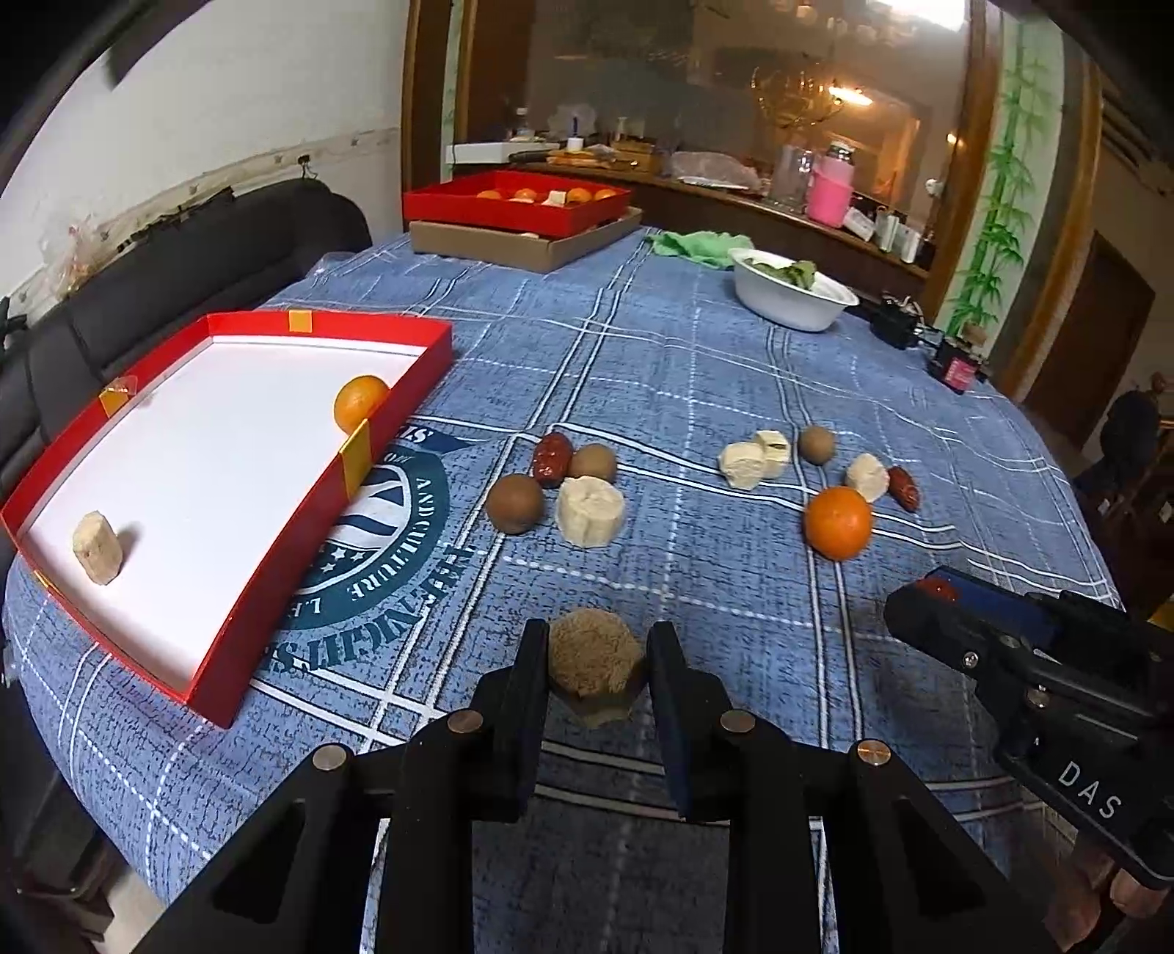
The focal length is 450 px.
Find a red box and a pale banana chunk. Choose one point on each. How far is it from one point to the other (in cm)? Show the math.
Red box: pixel (226, 468), depth ≈ 18.5 cm
Pale banana chunk: pixel (588, 511), depth ≈ 18.2 cm
Gap across the image ≈ 19.8 cm
Depth gap = 18.5 - 18.2 = 0.3 cm
Straight-line distance = √(gap across the image² + depth gap²) = √(19.8² + 0.3²) = 19.8 cm
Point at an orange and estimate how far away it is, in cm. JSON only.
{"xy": [837, 518], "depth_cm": 18.3}
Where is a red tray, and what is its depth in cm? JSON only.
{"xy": [454, 203], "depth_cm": 42.3}
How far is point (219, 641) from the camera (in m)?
0.108
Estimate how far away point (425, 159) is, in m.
1.027
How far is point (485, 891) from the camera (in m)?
0.094
